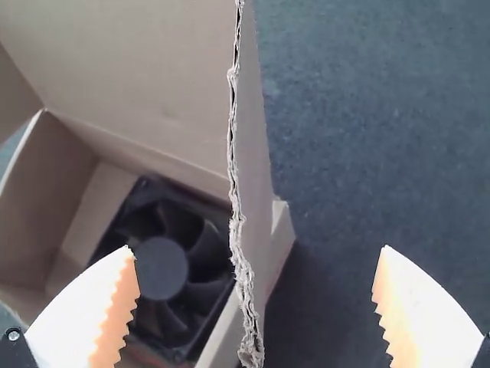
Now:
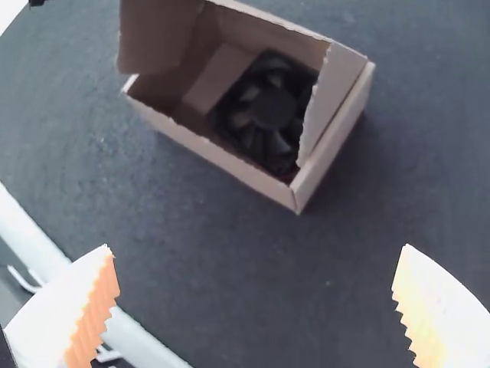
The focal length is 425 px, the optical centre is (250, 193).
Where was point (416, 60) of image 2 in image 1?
[378, 139]
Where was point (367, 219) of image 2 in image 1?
out of view
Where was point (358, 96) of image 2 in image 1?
[273, 256]
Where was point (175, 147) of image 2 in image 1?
hidden
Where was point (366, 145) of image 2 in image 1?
[308, 293]
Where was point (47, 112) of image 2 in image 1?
out of view
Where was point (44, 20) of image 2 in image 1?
out of view
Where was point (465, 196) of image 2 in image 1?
hidden
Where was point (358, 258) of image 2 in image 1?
out of view
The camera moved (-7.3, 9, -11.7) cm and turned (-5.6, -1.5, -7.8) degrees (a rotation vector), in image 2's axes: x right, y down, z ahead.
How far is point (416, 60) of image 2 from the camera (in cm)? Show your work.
In image 1: (378, 139)
Lens distortion: too large to triangulate
Depth by eye ≈ 40.3 cm
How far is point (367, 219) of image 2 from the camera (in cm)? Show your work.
In image 1: out of view, so can't triangulate
Depth by eye ≈ 37.1 cm
